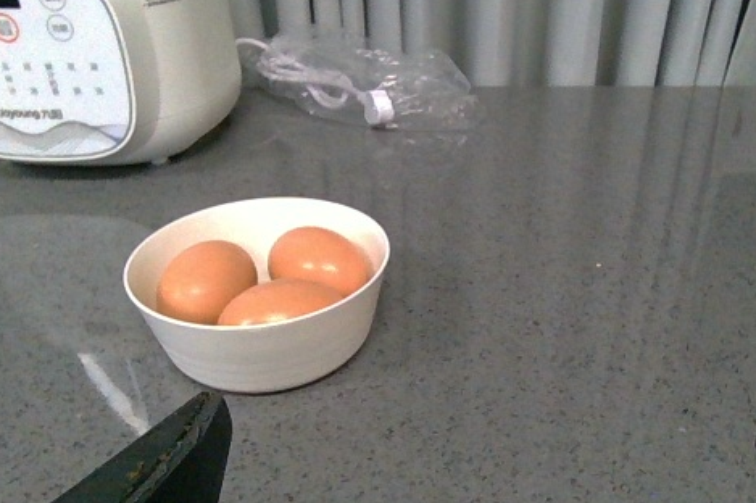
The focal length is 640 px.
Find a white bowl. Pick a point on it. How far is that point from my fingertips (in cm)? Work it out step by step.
Where the fingertips would meet: pixel (480, 413), depth: about 10.0 cm
White bowl: pixel (276, 357), depth: about 25.7 cm
Ahead = object depth - fingertip depth = 25.7 - 10.0 = 15.7 cm
Right of the fingertips: about -6.9 cm
Down from the fingertips: about 1.3 cm
Straight-line distance = sqrt(ahead^2 + right^2 + down^2) = sqrt(15.7^2 + (-6.9)^2 + 1.3^2) = 17.2 cm
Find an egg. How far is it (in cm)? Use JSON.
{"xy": [211, 270], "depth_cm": 28.9}
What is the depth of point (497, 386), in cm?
28.6
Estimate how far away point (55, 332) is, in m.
0.318
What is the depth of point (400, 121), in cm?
58.5
